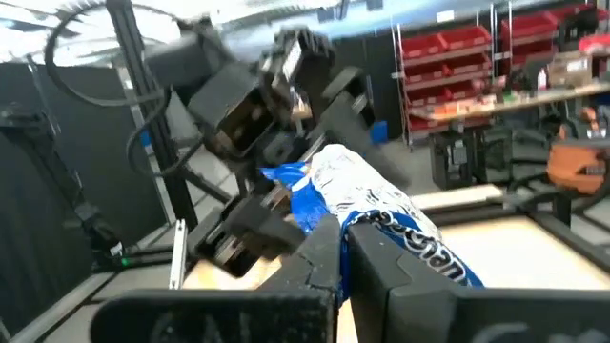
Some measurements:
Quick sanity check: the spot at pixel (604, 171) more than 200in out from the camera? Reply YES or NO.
NO

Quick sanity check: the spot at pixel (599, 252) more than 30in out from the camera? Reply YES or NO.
NO

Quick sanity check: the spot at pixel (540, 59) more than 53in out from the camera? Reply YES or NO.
YES

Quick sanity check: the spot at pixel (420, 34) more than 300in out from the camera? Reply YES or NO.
NO

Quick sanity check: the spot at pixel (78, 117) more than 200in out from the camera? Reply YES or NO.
NO

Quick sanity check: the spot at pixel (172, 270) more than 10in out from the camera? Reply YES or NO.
YES

